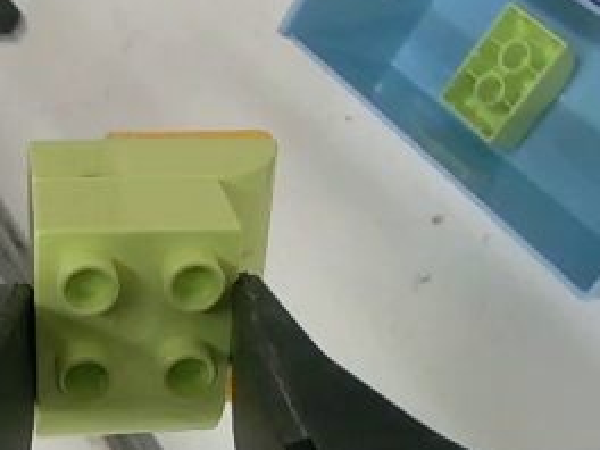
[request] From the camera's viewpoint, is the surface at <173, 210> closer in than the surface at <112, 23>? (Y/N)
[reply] Y.
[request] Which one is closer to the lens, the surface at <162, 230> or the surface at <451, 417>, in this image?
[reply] surface at <162, 230>
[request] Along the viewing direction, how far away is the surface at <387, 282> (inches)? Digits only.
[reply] 16.6
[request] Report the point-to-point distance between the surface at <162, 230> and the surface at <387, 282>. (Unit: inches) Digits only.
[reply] 11.6
